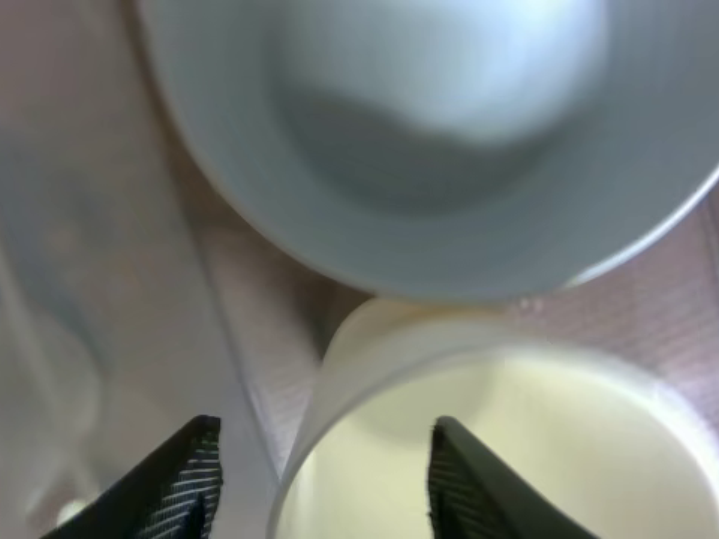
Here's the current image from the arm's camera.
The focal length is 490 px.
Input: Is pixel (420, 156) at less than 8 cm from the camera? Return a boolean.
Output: false
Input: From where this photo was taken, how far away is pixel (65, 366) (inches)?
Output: approximately 6.3 in
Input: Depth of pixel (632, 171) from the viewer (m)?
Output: approximately 0.122 m
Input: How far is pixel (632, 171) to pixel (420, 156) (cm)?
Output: approximately 5.9 cm
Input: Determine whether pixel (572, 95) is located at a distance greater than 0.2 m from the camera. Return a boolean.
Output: false
